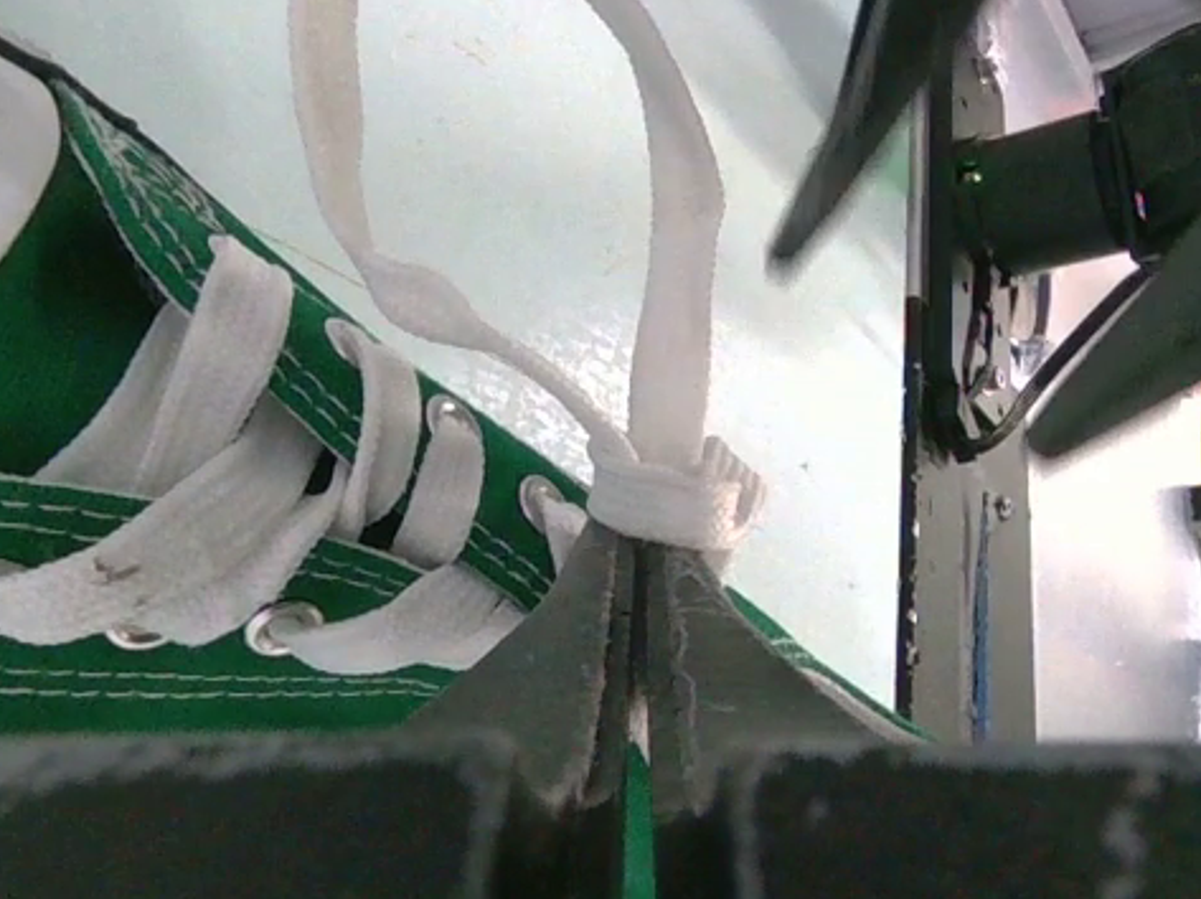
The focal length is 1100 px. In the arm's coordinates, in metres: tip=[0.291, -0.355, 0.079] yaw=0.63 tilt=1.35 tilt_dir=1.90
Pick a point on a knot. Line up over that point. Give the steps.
Knot: at (686, 509)
Going straight down, the gripper lands at: (317, 582)
Offset right in the image ~ -0.011 m, after correcting for the viewing angle (in raw pixels, the point is right of the landing spot)
Offset up in the image ~ -0.001 m
Image right, in the arm's axes = (cos(yaw), sin(yaw)) = (cos(0.63), sin(0.63)) = (0.808, 0.589)
Image up, in the arm's axes = (-sin(yaw), cos(yaw)) = (-0.589, 0.808)
Move = offset right * image right + offset up * image up = -0.011 * (0.808, 0.589) + (-0.001) * (-0.589, 0.808) = (-0.008, -0.007) m
Goal = tip + move = (0.291, -0.355) + (-0.008, -0.007) = (0.283, -0.362) m
Distance to move = sqrt((-0.008)**2 + (-0.007)**2) = 0.011 m
Lined up already (within 0.02 m)? 0.011 < 0.02, so yes
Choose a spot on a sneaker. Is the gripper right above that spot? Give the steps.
Sneaker: at (21, 478)
Going straight down, the gripper lands at: (317, 582)
Offset right in the image ~ -0.068 m
Offset up in the image ~ -0.002 m
Image right, in the arm's axes = (cos(yaw), sin(yaw)) = (cos(0.63), sin(0.63)) = (0.808, 0.589)
Image up, in the arm's axes = (-sin(yaw), cos(yaw)) = (-0.589, 0.808)
Move = offset right * image right + offset up * image up = -0.068 * (0.808, 0.589) + (-0.002) * (-0.589, 0.808) = (-0.054, -0.042) m
Goal = tip + move = (0.291, -0.355) + (-0.054, -0.042) = (0.237, -0.397) m
Distance to move = sqrt((-0.054)**2 + (-0.042)**2) = 0.068 m
Lined up (within 0.02 m)? 0.068 >= 0.02, so no
